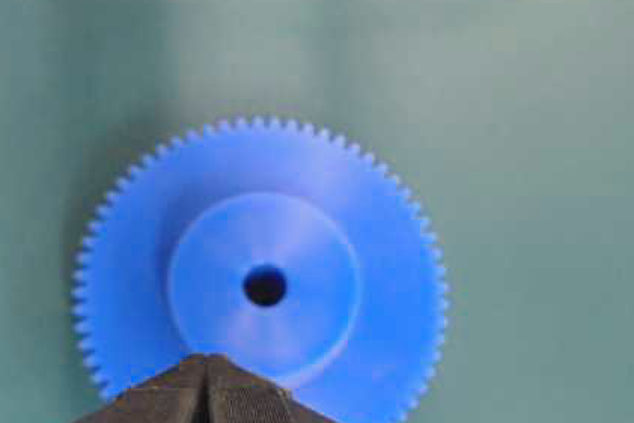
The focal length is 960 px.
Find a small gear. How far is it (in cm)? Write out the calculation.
Pixel: (264, 286)
Edge pixels: (82, 241), (444, 297)
Apparent size = √((444 − 82)² + (297 − 241)²) = 366 px
Real size ≈ 10.2 cm
Depth = focal length × real size ÷ apparent size = 960 × 10.2 ÷ 366 = 26.8 cm
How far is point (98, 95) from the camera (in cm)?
29.1
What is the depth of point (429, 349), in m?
0.263
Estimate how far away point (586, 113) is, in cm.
29.3
